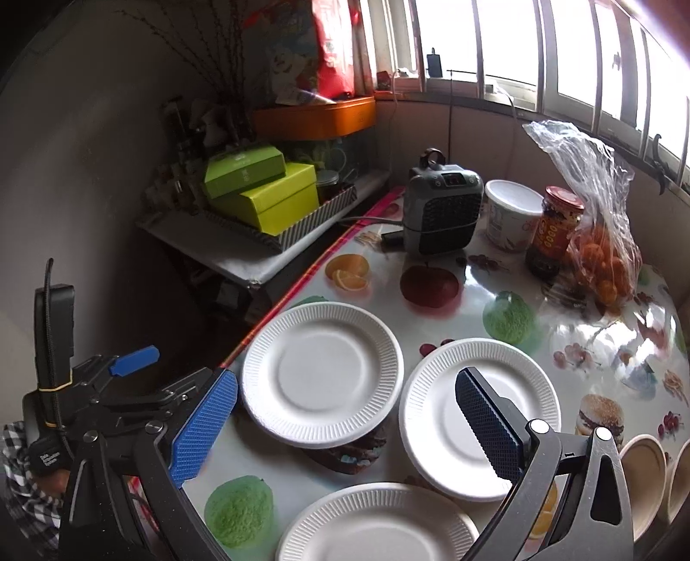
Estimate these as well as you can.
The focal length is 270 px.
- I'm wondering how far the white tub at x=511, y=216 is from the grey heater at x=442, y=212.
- Around 13.1 cm.
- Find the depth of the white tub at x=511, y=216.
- Around 33.8 cm.
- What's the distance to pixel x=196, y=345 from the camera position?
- Around 105.6 cm.
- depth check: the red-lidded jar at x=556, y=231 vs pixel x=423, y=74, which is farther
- Pixel x=423, y=74.
